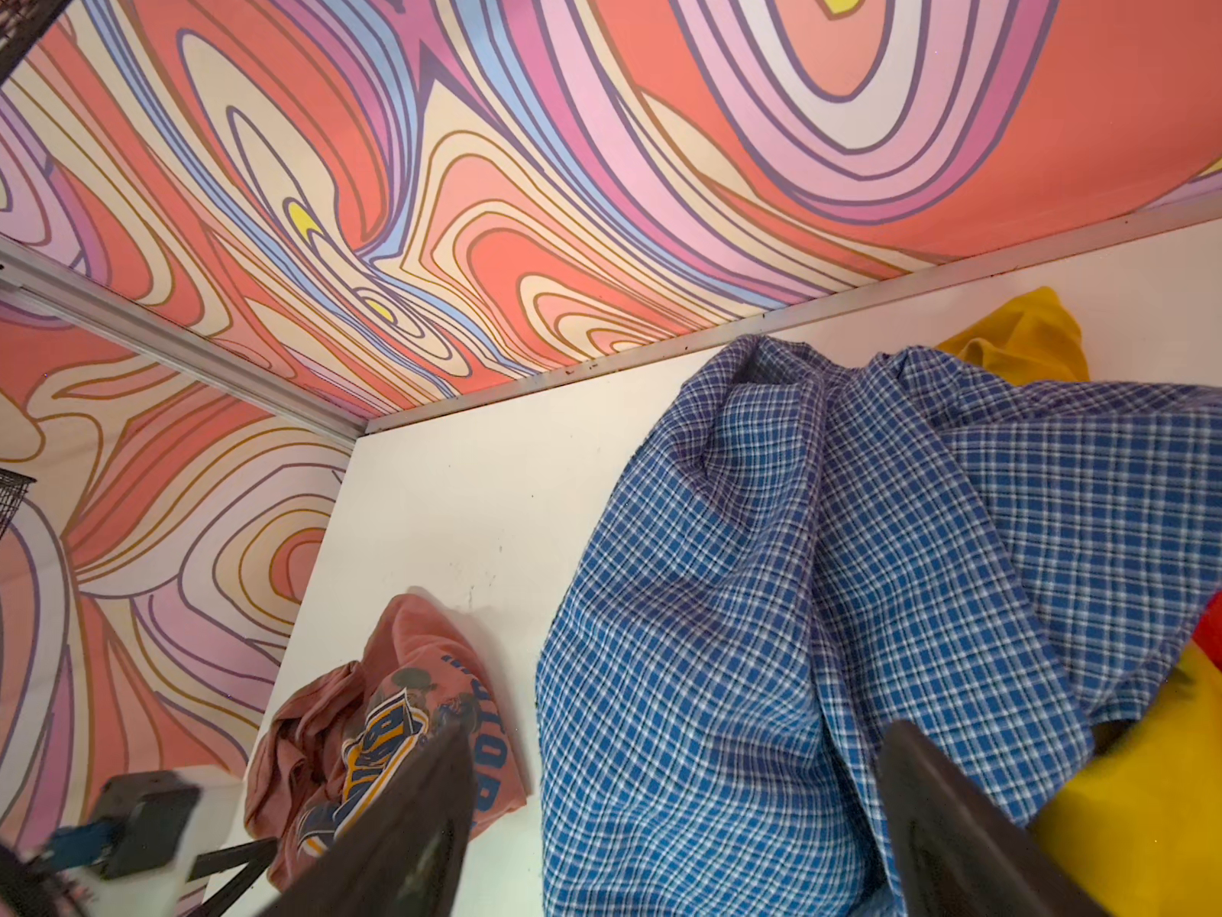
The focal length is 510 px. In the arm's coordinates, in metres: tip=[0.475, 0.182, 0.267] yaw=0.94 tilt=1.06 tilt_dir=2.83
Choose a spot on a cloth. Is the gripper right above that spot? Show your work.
Cloth: pixel (945, 549)
Going straight down, the gripper lands at: (839, 753)
Error right in the picture: about 0.054 m
Error up in the picture: about 0.060 m
Picture right, in the arm's axes = (cos(yaw), sin(yaw)) = (cos(0.94), sin(0.94)) = (0.590, 0.808)
Picture up, in the arm's axes = (-sin(yaw), cos(yaw)) = (-0.808, 0.590)
Move = error right * picture right + error up * picture up = 0.054 * (0.590, 0.808) + 0.060 * (-0.808, 0.590) = (-0.017, 0.079) m
New position = tip + move = (0.475, 0.182) + (-0.017, 0.079) = (0.458, 0.261) m
Length of the move = sqrt((-0.017)^2 + 0.079^2) = 0.081 m
Lined up (within 0.02 m)? 0.081 >= 0.02, so no
